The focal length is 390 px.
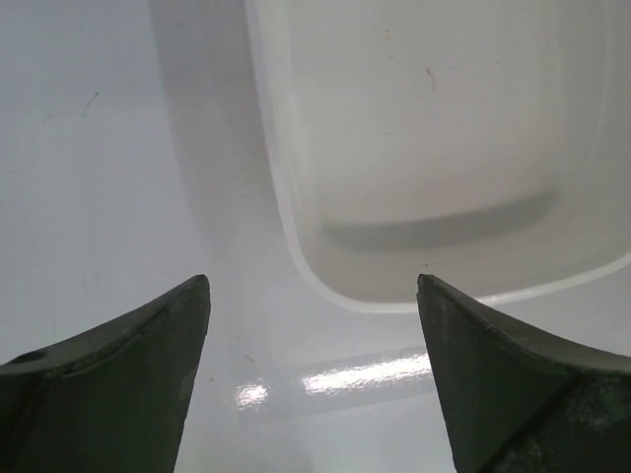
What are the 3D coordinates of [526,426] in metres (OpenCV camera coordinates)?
(0.040, 0.036, 0.072)

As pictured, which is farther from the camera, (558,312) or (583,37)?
(558,312)

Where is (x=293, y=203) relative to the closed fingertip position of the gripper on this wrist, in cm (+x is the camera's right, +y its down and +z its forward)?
(-1.9, -4.6, 16.8)

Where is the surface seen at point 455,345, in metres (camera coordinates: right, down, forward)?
(0.039, 0.031, 0.108)

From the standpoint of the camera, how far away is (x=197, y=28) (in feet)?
0.994

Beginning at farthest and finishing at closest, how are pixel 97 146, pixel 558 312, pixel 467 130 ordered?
pixel 558 312 → pixel 467 130 → pixel 97 146

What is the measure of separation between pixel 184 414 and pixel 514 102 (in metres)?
0.342

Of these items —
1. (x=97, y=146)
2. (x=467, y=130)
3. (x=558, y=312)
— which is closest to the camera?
(x=97, y=146)

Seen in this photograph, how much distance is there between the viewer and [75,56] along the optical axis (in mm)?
298

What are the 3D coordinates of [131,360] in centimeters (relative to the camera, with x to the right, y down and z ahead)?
(-4.2, 2.8, 8.6)

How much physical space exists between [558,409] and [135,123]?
1.083 feet

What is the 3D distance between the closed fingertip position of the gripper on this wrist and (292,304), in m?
0.189

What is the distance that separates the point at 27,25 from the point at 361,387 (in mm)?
403

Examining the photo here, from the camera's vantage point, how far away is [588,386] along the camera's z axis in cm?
5.6

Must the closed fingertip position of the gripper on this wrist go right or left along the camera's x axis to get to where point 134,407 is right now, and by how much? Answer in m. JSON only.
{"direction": "left", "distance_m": 0.040}

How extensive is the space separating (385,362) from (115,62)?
337mm

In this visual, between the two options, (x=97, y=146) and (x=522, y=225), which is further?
(x=522, y=225)

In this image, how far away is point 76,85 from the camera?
0.300 meters

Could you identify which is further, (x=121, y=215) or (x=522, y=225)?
(x=522, y=225)

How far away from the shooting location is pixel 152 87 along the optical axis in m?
0.305

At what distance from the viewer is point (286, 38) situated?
0.307 metres

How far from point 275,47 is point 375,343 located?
0.863 ft

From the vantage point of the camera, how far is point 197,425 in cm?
33.7

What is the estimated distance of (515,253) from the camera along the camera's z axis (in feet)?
1.056

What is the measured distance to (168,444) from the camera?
0.107m

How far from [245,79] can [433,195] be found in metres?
0.184

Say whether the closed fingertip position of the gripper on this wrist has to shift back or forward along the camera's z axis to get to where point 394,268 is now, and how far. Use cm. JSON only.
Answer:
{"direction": "forward", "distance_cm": 17.1}
